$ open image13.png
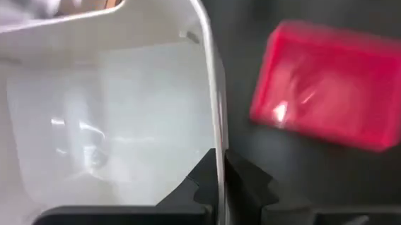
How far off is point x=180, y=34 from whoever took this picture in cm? 15.4
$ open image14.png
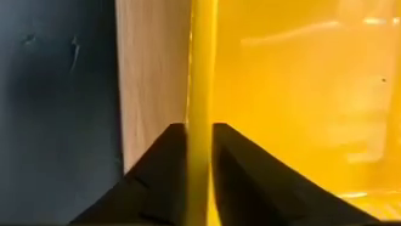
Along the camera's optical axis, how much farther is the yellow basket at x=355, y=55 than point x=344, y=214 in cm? 14.0
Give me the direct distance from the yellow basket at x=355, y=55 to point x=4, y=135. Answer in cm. 17.6
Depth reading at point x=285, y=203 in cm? 6.7
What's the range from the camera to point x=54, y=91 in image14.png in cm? 18.1
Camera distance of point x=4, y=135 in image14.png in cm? 18.0
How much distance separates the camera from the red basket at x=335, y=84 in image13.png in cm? 31.3
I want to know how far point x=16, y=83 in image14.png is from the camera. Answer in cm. 17.6
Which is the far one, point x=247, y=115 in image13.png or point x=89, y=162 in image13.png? point x=247, y=115 in image13.png
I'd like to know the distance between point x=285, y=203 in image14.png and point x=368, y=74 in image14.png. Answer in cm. 16.4
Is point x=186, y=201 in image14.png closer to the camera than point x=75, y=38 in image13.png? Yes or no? yes
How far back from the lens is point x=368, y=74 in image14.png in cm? 21.0
